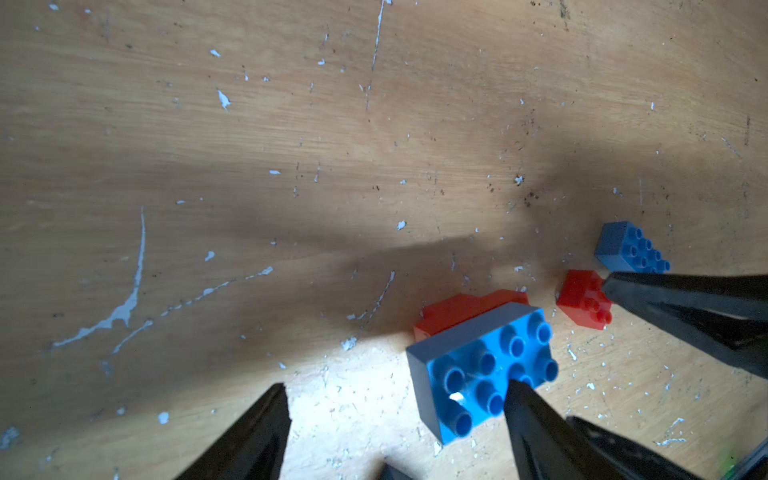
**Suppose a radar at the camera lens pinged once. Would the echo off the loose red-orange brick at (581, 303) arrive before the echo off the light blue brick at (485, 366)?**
no

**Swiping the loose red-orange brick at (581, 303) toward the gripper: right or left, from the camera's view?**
left

